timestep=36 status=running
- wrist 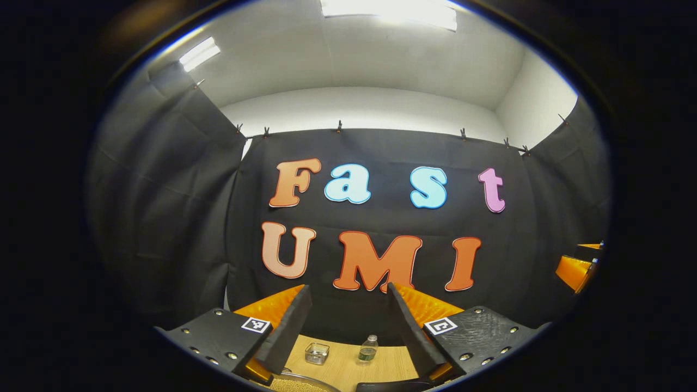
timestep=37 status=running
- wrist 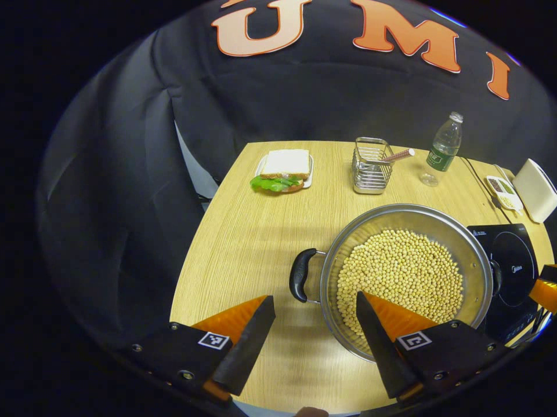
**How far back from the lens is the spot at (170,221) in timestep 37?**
62.0cm

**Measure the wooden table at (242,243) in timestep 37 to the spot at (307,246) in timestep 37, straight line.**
12.5cm

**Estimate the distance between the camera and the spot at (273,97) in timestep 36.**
142.7cm

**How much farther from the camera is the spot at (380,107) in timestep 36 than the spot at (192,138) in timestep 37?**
69.7cm

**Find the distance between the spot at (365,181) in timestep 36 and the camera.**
75.3cm

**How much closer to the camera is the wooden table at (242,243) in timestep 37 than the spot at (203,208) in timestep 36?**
31.2cm

